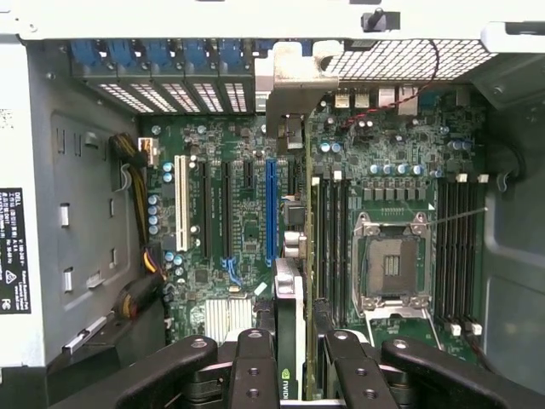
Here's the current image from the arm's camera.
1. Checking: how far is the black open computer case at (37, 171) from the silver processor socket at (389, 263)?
28.6 cm
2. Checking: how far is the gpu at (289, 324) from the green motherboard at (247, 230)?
18.9 cm
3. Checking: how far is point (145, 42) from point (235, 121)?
13.2 cm
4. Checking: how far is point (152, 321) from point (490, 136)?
34.4 cm
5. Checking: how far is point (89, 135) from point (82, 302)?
11.0 cm
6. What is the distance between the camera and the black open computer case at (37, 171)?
17.0 cm
